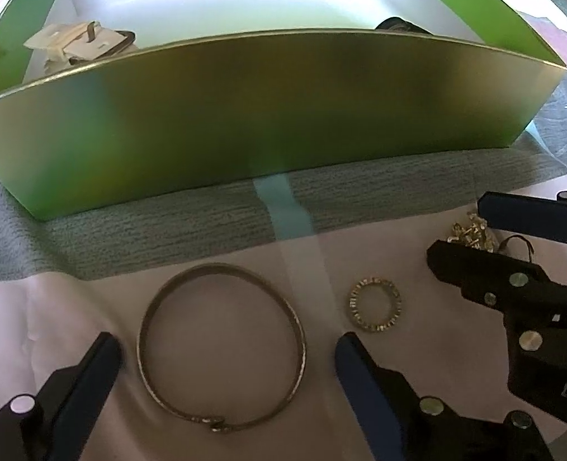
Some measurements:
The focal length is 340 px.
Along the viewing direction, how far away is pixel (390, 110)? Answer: around 12.9 centimeters
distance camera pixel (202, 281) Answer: around 12.4 centimeters
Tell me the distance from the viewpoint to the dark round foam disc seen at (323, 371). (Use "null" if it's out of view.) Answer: null
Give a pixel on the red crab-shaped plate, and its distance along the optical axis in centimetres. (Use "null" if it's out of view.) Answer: null
